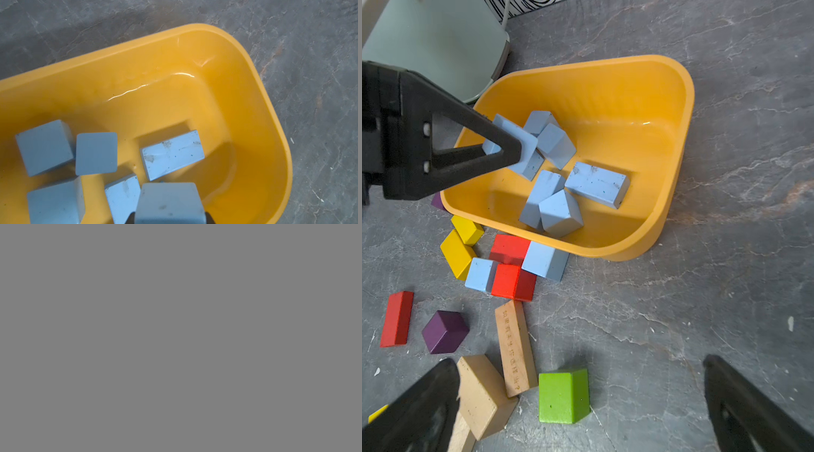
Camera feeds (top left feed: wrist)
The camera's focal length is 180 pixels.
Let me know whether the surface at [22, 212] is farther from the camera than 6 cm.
yes
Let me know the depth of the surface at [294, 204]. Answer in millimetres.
It's roughly 243 mm from the lens.
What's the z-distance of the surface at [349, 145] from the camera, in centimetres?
30.3 cm from the camera.
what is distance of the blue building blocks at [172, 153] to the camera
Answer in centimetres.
The blue building blocks at [172, 153] sits about 17.2 cm away.
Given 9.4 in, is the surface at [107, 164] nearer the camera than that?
yes
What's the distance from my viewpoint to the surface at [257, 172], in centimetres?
18.4 cm from the camera.
